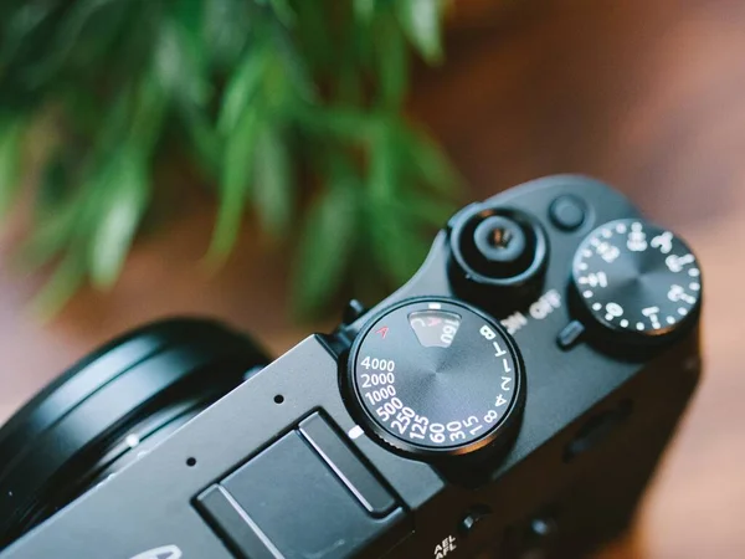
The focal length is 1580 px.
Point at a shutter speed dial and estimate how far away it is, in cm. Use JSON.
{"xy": [436, 379], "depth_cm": 19.8}
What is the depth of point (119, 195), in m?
0.256
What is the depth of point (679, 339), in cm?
20.5
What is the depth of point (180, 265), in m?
0.285
